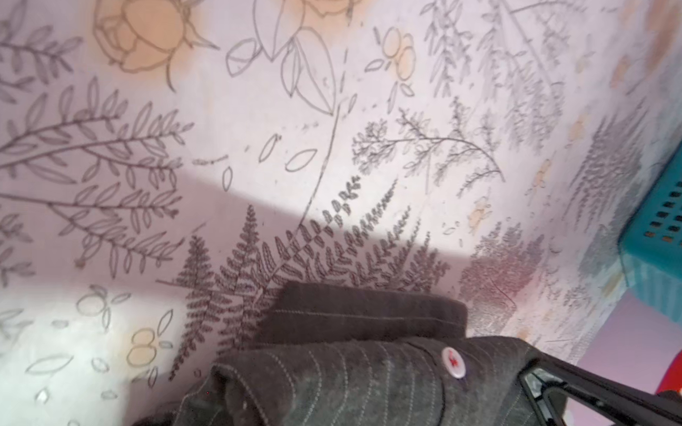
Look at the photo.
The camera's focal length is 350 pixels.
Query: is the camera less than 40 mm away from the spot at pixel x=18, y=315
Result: No
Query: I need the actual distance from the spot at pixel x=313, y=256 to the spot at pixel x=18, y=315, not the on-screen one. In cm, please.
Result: 9.1
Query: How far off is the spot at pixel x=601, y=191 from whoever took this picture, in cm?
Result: 34.1
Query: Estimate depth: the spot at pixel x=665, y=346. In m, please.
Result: 0.640
